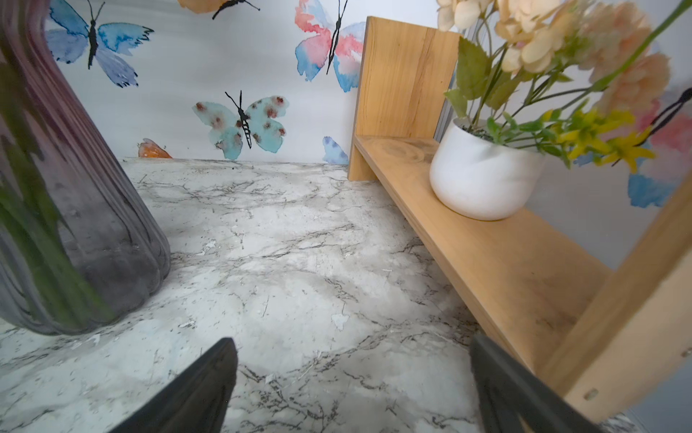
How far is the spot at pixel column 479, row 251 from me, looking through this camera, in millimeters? 207 millimeters.
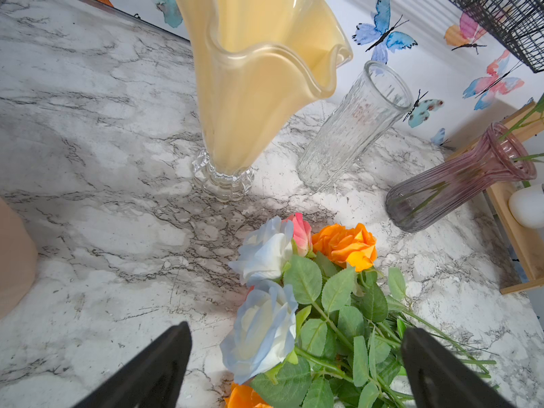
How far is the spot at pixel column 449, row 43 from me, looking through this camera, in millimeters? 451 millimeters.
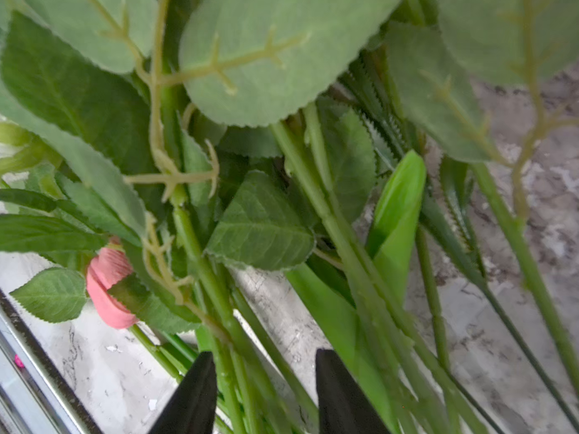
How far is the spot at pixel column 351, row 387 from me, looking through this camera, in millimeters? 79 millimeters.
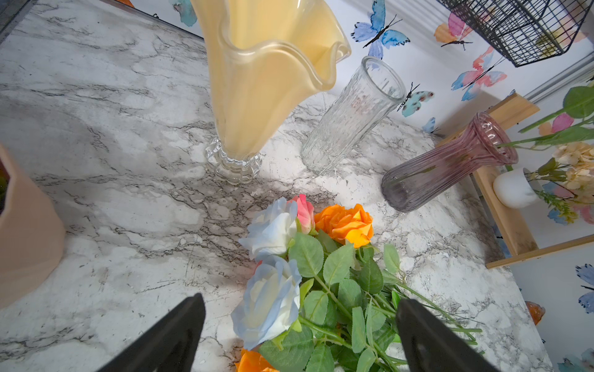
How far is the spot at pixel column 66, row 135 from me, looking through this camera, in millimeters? 263 millimeters.
